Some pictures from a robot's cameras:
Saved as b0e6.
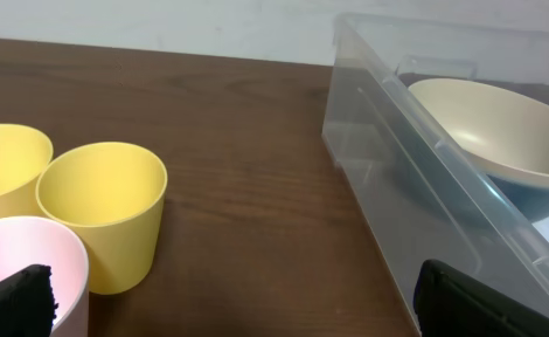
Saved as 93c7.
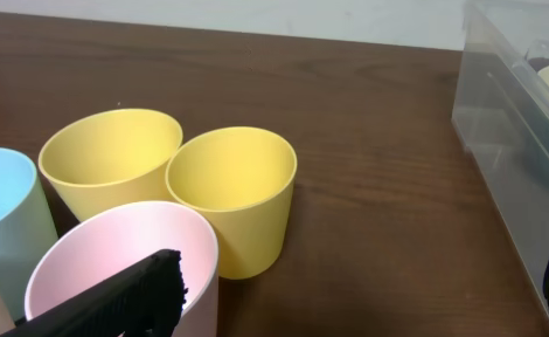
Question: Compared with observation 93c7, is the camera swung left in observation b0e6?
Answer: No

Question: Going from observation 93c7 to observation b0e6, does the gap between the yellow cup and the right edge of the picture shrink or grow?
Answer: Grow

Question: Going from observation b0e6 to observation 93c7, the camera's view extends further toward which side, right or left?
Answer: Left

